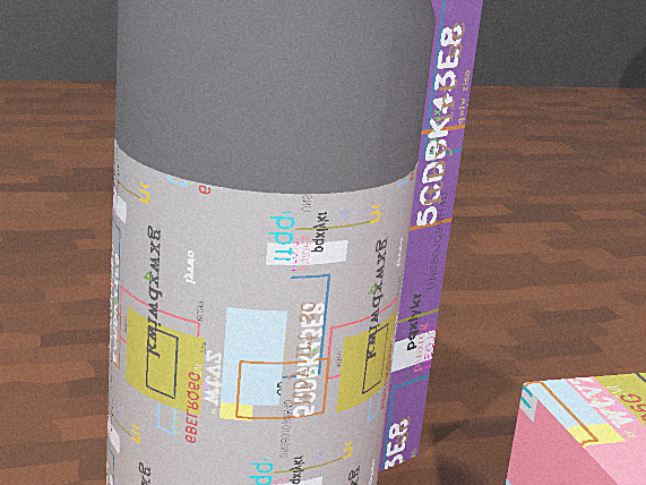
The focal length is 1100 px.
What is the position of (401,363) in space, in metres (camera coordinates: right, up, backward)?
(0.028, -0.044, -0.401)

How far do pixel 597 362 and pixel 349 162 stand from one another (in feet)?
1.011

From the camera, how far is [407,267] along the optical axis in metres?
0.385

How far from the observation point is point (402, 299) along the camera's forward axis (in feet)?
1.277

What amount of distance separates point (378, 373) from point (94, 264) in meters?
0.318

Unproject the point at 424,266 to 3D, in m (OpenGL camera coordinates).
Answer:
(0.036, -0.009, -0.391)

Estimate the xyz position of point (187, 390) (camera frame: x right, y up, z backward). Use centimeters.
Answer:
(-3.3, -3.5, -26.6)

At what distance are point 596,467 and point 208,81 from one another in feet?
0.406

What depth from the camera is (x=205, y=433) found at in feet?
0.880

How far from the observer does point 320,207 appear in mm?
248

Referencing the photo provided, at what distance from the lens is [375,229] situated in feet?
0.852

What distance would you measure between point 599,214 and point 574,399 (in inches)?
18.21

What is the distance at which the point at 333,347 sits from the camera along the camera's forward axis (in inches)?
10.42

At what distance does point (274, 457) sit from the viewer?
0.270 meters

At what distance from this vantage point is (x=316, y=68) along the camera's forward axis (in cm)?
23.6

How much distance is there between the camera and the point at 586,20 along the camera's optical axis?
1.051 meters
